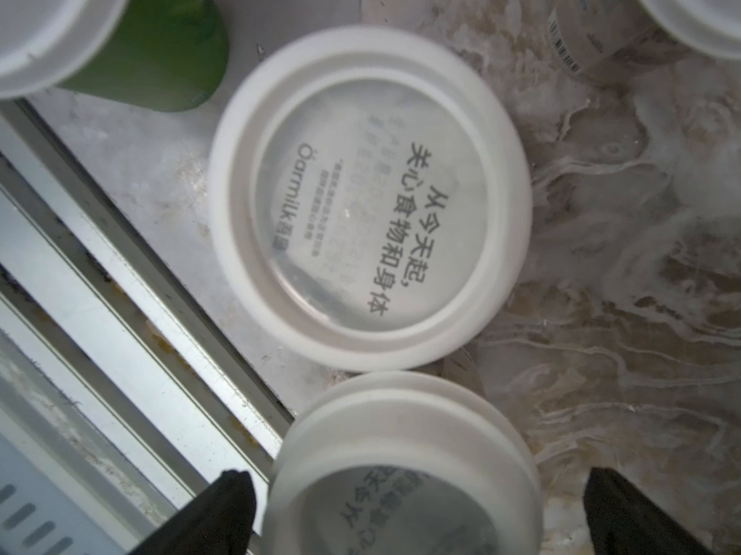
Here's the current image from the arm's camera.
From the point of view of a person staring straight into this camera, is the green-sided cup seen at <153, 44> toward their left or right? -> right
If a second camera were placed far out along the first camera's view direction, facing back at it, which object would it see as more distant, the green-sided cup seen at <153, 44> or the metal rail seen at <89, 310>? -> the green-sided cup
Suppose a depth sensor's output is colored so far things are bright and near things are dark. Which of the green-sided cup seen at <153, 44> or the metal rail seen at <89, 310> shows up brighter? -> the metal rail
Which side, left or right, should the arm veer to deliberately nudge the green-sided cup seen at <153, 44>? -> left
